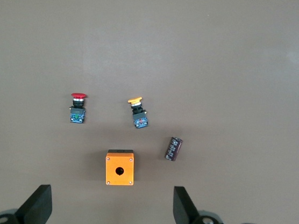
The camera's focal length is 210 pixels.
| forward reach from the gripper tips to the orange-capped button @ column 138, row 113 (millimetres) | 396 |
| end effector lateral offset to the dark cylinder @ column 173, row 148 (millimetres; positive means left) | -137 |
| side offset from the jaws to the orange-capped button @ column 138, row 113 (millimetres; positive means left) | -40 |
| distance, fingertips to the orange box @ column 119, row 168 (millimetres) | 403 |
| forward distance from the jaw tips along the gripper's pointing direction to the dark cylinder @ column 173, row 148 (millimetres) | 392 |
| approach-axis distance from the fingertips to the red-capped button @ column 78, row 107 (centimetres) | 40.2 |
